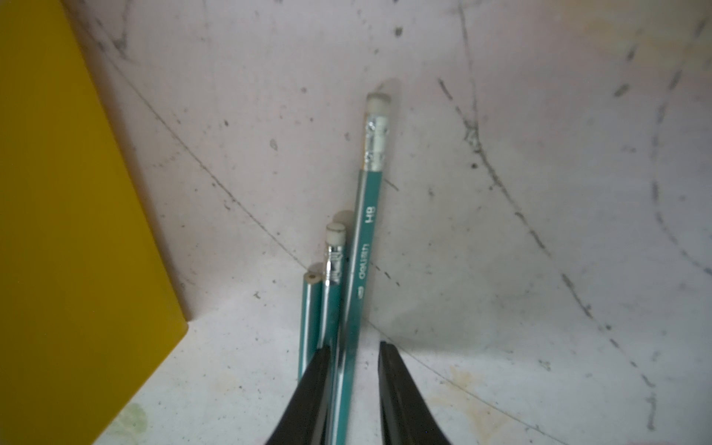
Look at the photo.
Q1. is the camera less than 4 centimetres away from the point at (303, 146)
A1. No

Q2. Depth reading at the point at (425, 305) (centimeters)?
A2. 9.4 centimetres

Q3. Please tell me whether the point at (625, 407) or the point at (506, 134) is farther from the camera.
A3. The point at (625, 407)

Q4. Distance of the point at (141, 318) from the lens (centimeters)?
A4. 8.6 centimetres

